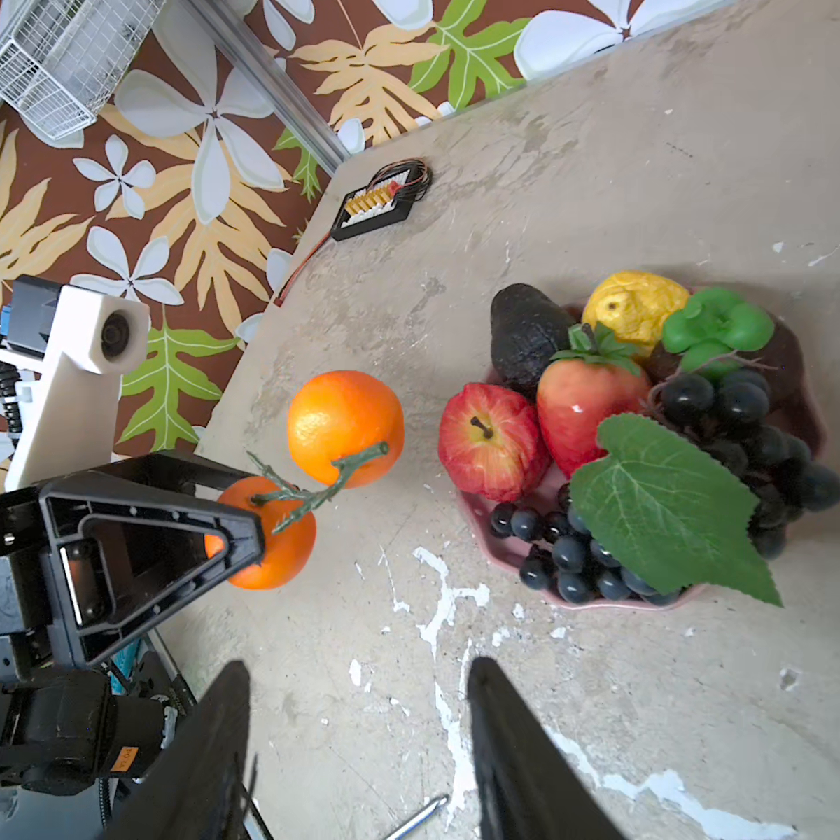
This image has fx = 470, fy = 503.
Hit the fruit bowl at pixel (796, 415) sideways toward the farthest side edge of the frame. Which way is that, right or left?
left
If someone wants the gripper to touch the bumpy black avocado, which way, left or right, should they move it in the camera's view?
right
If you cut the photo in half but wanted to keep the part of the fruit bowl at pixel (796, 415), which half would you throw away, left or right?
left
